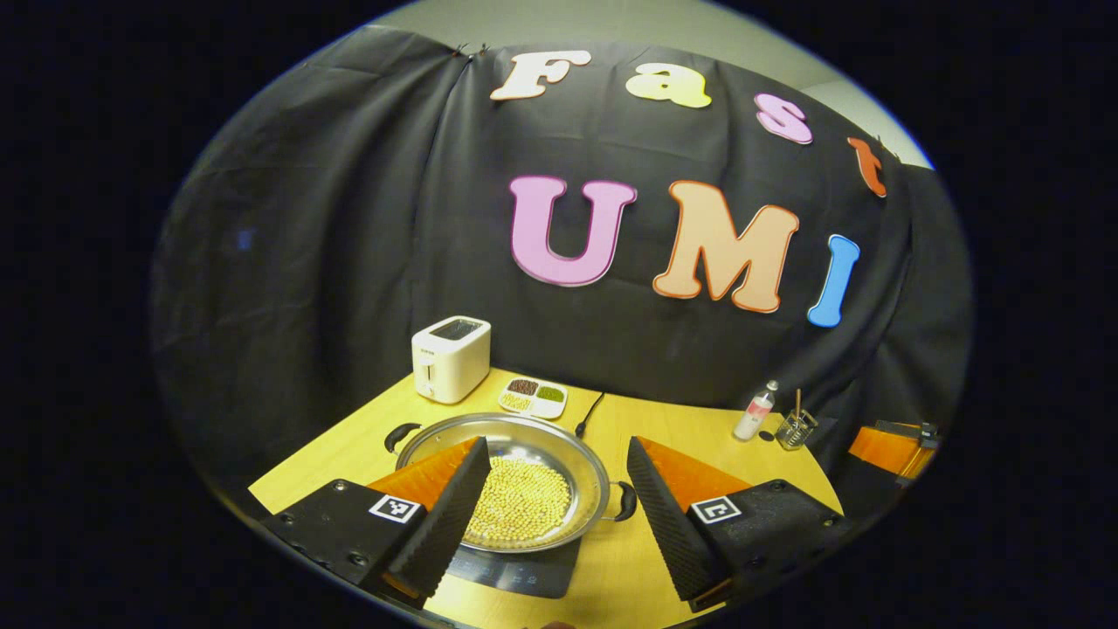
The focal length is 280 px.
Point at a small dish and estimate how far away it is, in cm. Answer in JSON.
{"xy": [534, 397], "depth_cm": 62.6}
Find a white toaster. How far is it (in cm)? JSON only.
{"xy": [451, 356], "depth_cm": 52.0}
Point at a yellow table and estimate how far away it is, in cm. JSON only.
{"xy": [681, 419], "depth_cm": 61.7}
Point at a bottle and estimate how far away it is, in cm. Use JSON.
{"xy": [755, 411], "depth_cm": 49.0}
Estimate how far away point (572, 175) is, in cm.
55.7
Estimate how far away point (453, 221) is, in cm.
65.9
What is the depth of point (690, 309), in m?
0.59
